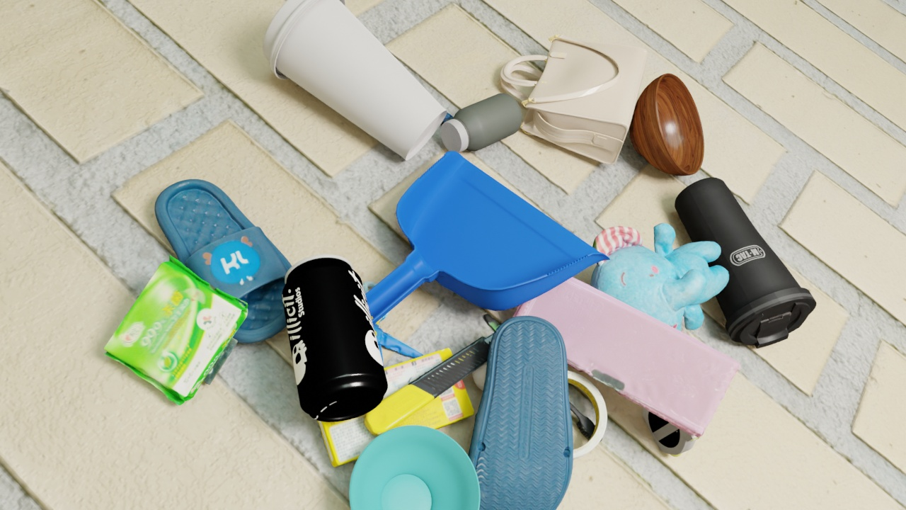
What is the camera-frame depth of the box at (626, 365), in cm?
70.4
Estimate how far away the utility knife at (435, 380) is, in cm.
66.3
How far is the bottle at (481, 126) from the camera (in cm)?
87.2
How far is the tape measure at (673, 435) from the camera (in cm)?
71.1
